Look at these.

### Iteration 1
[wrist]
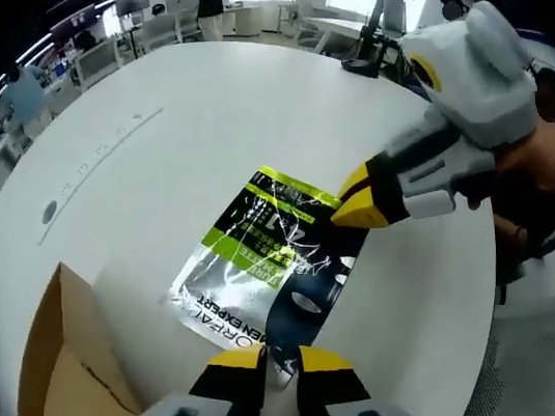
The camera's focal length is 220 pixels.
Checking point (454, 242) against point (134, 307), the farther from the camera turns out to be point (454, 242).
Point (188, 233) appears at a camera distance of 18cm.
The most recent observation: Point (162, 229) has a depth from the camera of 19cm.

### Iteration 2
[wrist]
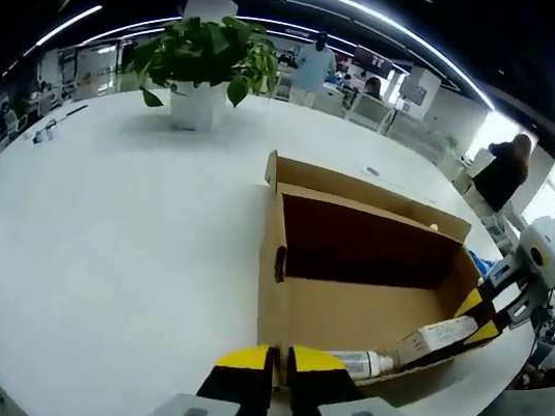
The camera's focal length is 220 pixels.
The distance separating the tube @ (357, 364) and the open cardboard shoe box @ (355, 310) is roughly 8cm.
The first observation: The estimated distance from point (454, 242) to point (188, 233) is 29cm.
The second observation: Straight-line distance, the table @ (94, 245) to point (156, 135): 33cm.
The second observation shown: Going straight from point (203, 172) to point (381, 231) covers 29cm.
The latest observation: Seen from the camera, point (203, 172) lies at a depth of 35cm.
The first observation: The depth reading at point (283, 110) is 30cm.
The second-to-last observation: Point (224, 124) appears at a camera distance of 27cm.
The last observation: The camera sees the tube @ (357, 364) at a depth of 14cm.
